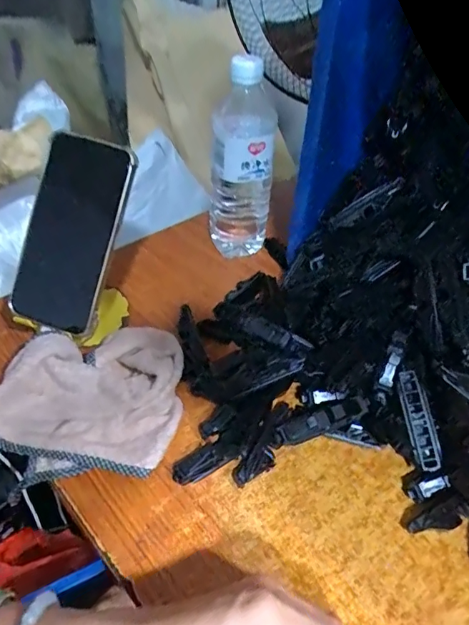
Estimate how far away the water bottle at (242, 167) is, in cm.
52.4
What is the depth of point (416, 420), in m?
0.360
